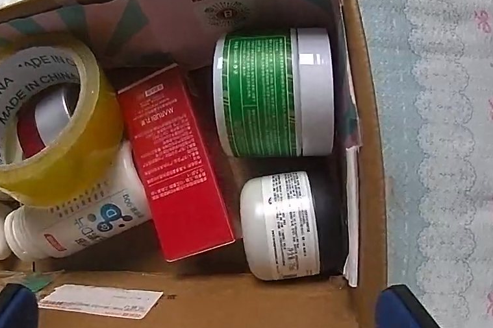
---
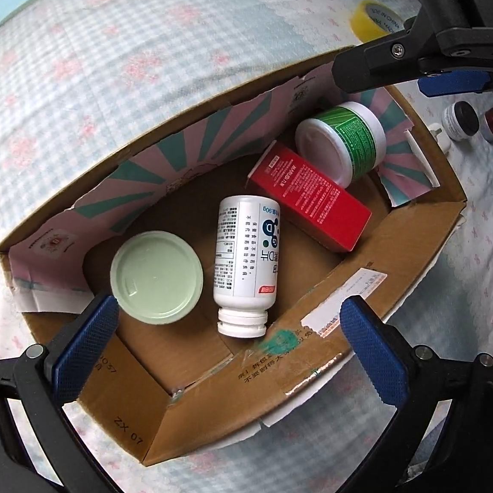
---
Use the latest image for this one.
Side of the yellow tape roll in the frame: right.
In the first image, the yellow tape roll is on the left.
